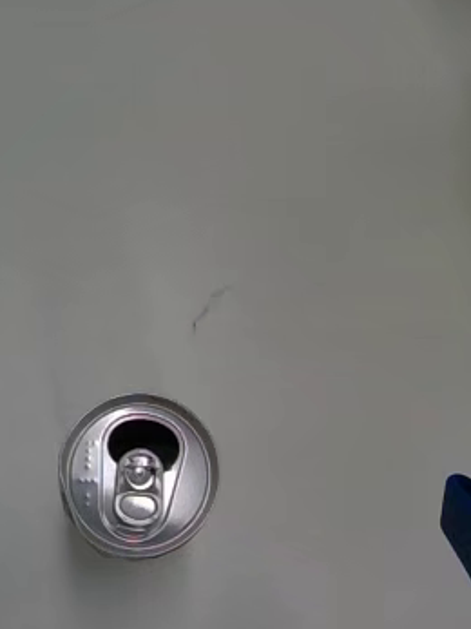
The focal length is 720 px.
As seen in the photo, which lies farther from the camera: the spot at pixel (60, 87) or the spot at pixel (303, 615)?
a) the spot at pixel (303, 615) b) the spot at pixel (60, 87)
b) the spot at pixel (60, 87)
Distance from the spot at pixel (9, 542) to the spot at pixel (236, 628)?
a) 34.4 cm b) 5.8 cm c) 10.5 cm d) 19.1 cm
c) 10.5 cm
50 cm — is the spot at pixel (457, 620) closer than that to the camera?
a) No b) Yes
b) Yes
